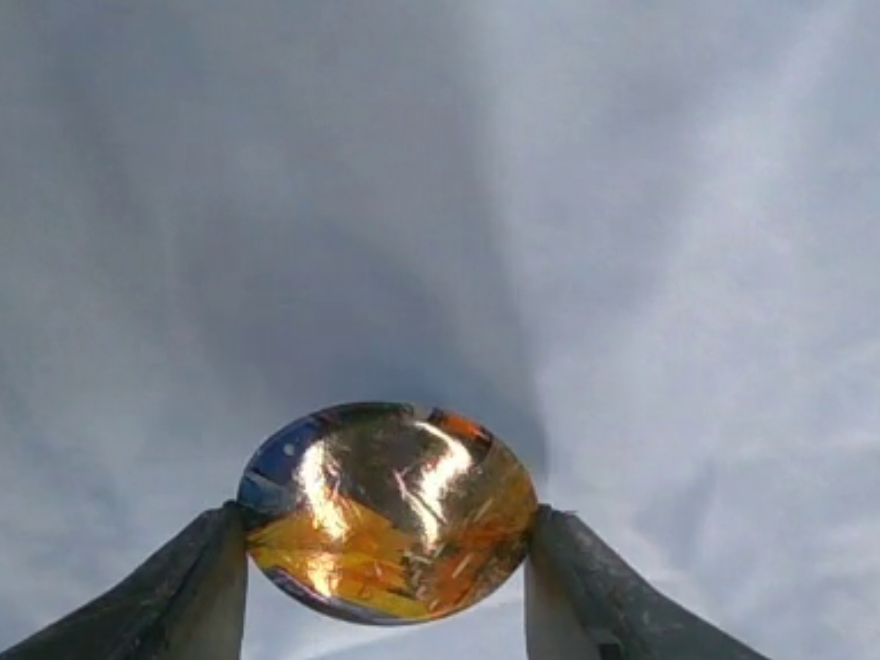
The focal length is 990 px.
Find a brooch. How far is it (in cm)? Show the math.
Pixel: (387, 493)
Edges: (244, 513), (536, 513)
Apparent size = 536 - 244 = 292 px
Physical size ≈ 4.2 cm
Distance = focal length · physical size / apparent size = 990 · 4.2 / 292 = 14.2 cm
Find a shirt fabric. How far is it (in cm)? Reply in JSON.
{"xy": [720, 194], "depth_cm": 16.1}
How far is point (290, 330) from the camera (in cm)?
16.8
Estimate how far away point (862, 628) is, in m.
0.208
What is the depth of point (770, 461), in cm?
18.6
